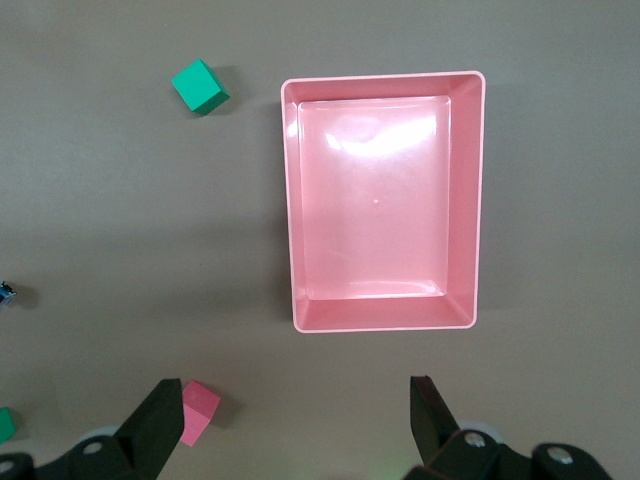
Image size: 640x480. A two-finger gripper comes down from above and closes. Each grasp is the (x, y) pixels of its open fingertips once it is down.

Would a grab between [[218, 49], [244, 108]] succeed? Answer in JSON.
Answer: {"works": false, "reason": "slips"}

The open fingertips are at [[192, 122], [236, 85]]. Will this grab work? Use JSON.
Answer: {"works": true}

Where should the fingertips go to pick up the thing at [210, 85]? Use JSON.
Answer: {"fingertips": [[184, 104], [224, 73]]}

